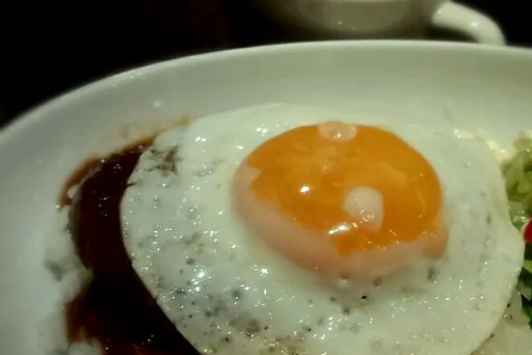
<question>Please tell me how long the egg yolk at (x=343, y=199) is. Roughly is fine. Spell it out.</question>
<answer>five centimetres</answer>
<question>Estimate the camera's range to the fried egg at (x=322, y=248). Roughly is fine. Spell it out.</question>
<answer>twenty-one centimetres</answer>
